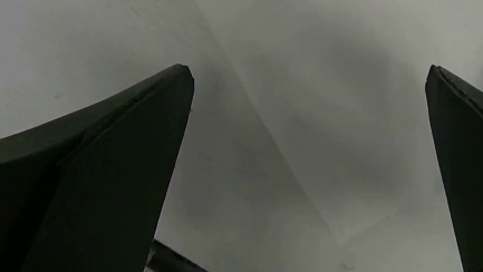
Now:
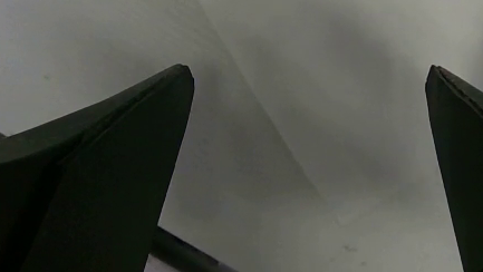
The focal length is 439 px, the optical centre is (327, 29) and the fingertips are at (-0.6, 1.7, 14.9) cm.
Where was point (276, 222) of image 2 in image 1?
[274, 238]
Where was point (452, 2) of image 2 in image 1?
[453, 27]
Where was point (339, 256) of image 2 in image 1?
out of view
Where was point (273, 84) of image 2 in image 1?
[275, 97]
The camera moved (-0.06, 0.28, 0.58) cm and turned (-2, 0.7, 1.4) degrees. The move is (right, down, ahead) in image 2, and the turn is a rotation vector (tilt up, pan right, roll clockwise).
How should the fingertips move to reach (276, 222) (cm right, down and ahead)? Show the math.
Match in image 1: (274, 238)
Lens distortion: small
With the camera's turn undone = (274, 238) rotated by (2, -0.7, -1.4) degrees = (274, 221)
Shift in x = 274 - 276 = -2 px, too small to triangulate
Depth ≈ 20.9 cm
Right of the camera = (x - centre x) × depth / focal length = (276 - 327) × 20.9 / 439 = -2.4 cm
Down from the camera = (y - centre y) × depth / focal length = (222 - 29) × 20.9 / 439 = 9.2 cm
From the fingertips = (right, down, depth) - fingertips = (-2.4, 9.2, 20.9) - (-0.6, 1.7, 14.9) = (-1.8, 7.5, 6.0) cm
Between the fingers? no
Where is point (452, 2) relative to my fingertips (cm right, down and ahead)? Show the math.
Match in image 1: (453, 27)
Lens distortion: small
With the camera's turn undone = (453, 27) rotated by (2, -0.7, -1.4) degrees = (447, 9)
Shift in y = 9 - 2 = 7 px, too small to triangulate
Depth ≈ 18.1 cm
Right of the camera = (x - centre x) × depth / focal length = (452 - 327) × 18.1 / 439 = 5.2 cm
Down from the camera = (y - centre y) × depth / focal length = (2 - 29) × 18.1 / 439 = -1.1 cm
From the fingertips = (right, down, depth) - fingertips = (5.2, -1.1, 18.1) - (-0.6, 1.7, 14.9) = (5.8, -2.8, 3.2) cm
Between the fingers? no
